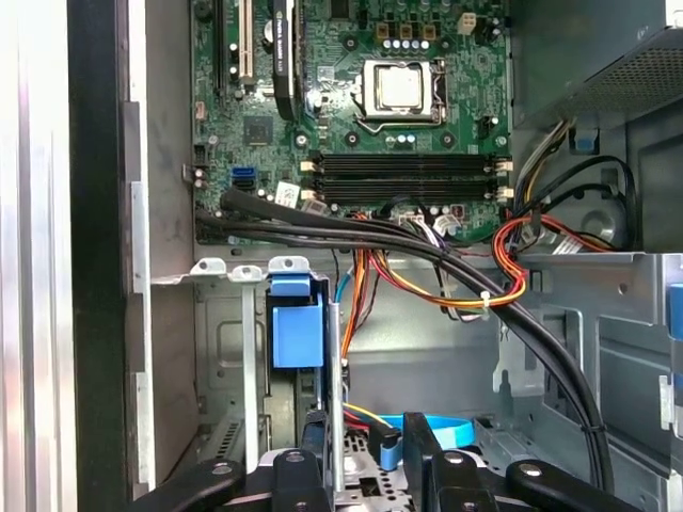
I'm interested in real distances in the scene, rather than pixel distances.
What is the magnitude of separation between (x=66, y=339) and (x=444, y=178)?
12.55 inches

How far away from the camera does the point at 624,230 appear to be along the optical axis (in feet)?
1.130

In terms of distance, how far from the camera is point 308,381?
0.188 meters

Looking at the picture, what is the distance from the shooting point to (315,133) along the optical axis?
1.059 feet

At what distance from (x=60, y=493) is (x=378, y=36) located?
430 mm

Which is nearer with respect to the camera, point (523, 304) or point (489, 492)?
point (489, 492)

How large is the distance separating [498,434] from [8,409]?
1.234 ft

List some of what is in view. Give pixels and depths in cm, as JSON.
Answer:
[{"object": "blue latch", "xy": [296, 325], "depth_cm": 18.1}]

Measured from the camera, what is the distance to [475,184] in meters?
0.327

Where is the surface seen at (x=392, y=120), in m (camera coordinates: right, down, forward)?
(0.039, -0.109, 0.325)

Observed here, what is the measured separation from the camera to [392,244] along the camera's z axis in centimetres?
26.5

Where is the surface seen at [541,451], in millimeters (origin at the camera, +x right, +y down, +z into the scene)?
(141, 135, 296)

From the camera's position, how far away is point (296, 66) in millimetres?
256

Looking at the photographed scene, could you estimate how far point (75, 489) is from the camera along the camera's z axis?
159 millimetres

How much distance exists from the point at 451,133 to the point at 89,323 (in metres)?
0.279

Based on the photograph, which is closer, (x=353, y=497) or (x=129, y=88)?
(x=129, y=88)

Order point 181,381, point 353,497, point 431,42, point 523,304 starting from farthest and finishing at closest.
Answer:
point 431,42 > point 523,304 > point 181,381 > point 353,497

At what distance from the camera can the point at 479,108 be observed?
0.333 m
